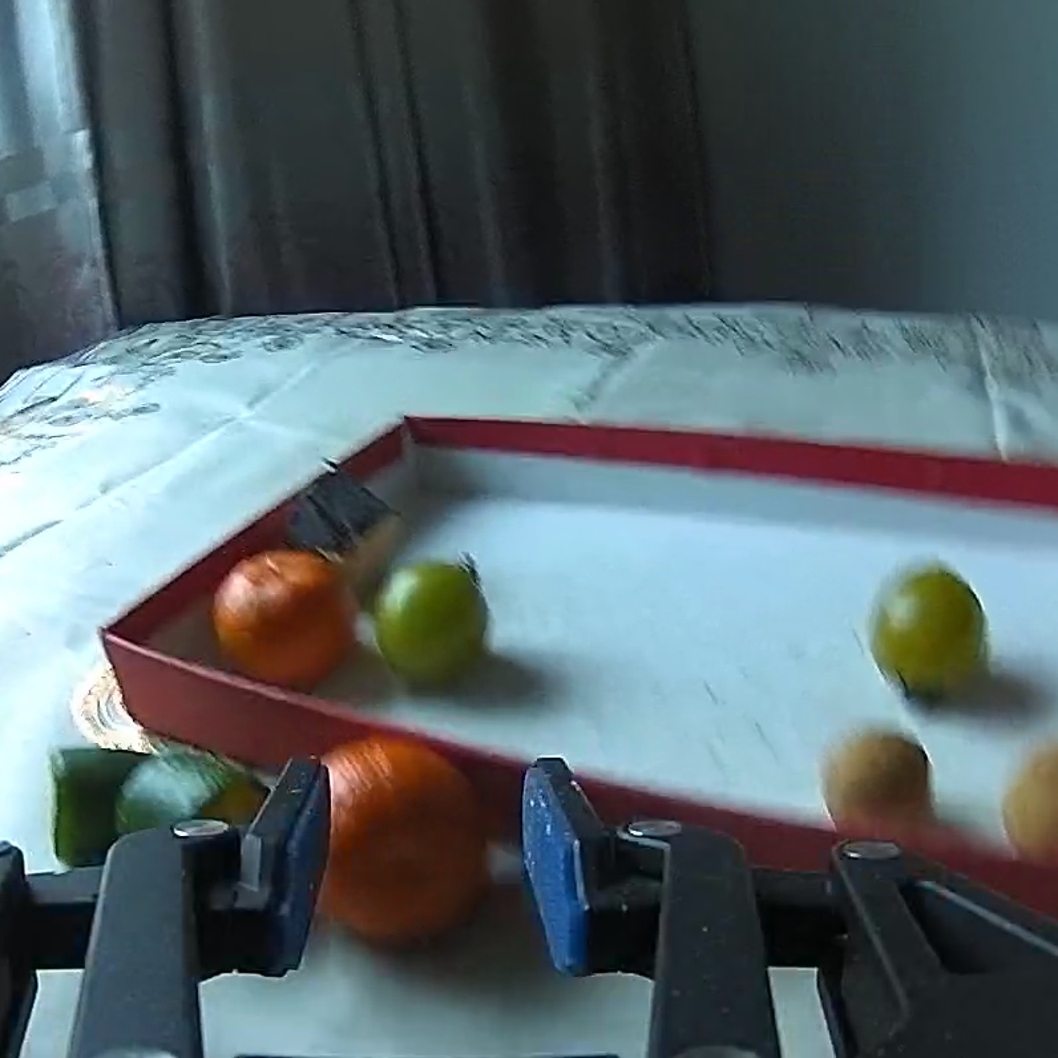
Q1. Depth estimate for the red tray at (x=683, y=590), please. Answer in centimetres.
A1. 32.6 centimetres

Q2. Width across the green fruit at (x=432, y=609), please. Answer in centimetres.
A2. 3.3 centimetres

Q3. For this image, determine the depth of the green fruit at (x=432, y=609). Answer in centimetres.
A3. 29.1 centimetres

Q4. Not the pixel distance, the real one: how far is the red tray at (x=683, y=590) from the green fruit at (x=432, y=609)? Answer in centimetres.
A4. 9.1 centimetres

